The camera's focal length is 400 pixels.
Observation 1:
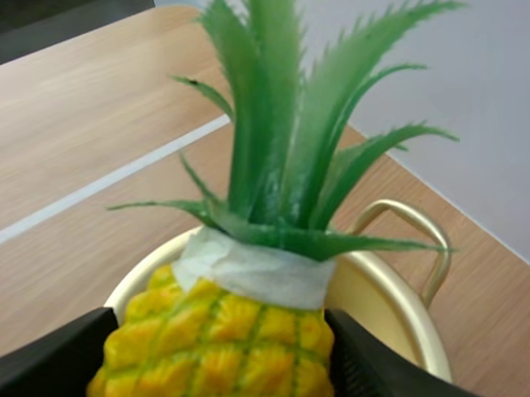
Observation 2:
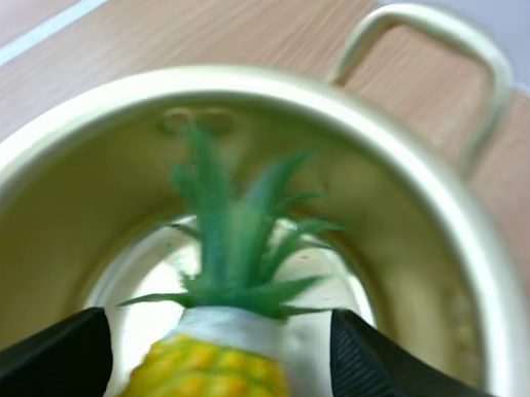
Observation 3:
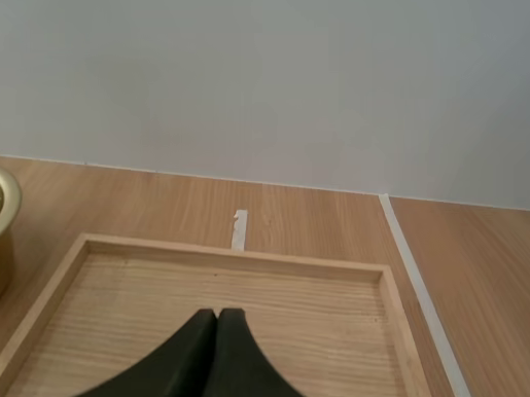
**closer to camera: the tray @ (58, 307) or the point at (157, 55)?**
The tray @ (58, 307)

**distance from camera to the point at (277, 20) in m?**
0.366 m

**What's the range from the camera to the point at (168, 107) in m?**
0.420 m

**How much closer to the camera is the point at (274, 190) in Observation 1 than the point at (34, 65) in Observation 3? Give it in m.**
0.307 m

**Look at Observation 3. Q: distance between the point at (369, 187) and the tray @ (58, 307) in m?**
0.343 m

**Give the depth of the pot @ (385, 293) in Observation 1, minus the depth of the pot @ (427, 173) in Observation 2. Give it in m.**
0.087 m

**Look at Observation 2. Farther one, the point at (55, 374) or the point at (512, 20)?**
The point at (512, 20)

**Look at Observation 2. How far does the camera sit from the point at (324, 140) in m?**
0.126 m

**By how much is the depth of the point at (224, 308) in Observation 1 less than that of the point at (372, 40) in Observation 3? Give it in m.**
0.290 m

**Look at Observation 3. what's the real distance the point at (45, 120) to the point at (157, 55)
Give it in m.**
0.152 m

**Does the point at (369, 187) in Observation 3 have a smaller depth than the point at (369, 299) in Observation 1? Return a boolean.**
False

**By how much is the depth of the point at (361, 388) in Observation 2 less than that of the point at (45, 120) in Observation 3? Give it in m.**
0.349 m

